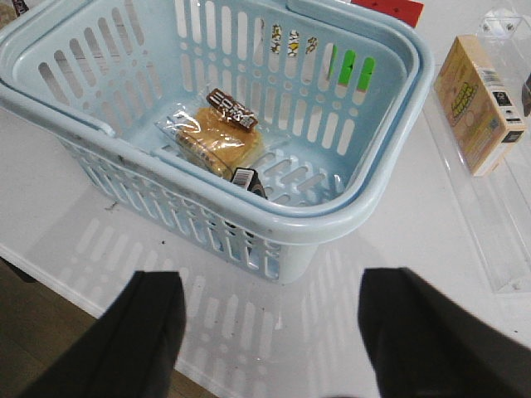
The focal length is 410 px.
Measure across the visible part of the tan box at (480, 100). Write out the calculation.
Real size ≈ 8.3 cm
Edge pixels: (447, 118), (505, 88)
Size in the image = √((505 − 447)² + (118 − 88)²) = 65 px
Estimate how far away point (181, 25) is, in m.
0.450
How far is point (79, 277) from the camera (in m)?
0.410
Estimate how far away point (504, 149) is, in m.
0.447
